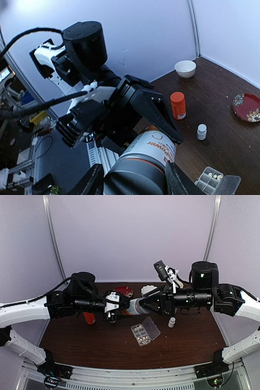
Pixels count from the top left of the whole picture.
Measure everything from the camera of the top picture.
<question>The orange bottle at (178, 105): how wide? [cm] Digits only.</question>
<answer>5.2</answer>
